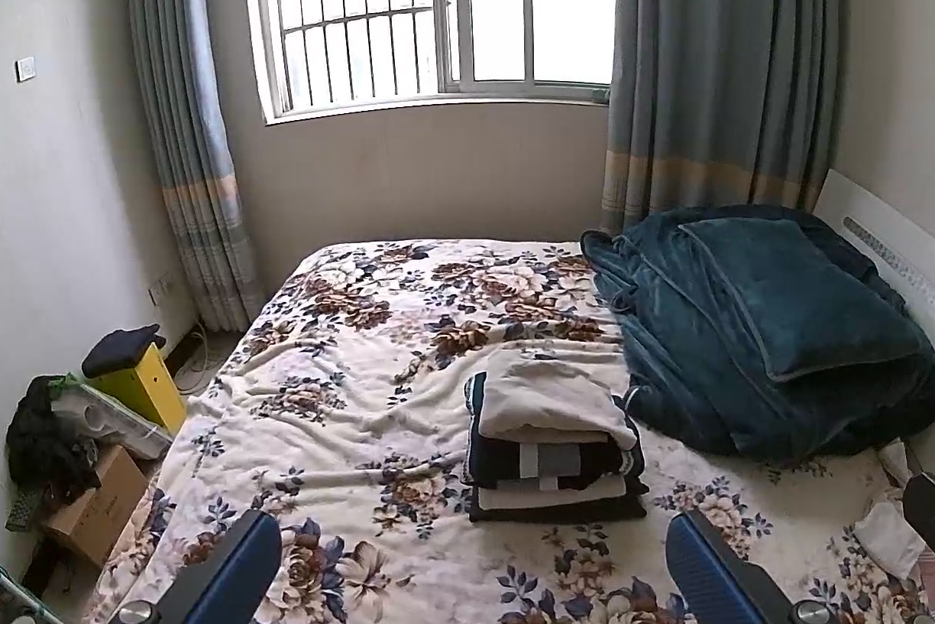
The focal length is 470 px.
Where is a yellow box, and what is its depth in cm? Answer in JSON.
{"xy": [147, 389], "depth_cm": 139.1}
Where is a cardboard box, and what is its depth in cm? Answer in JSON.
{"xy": [92, 524], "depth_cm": 103.8}
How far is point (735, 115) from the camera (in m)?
1.236
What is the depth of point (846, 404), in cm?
66.3
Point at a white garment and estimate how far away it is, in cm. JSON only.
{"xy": [537, 392], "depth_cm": 71.6}
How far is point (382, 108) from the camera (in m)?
1.613
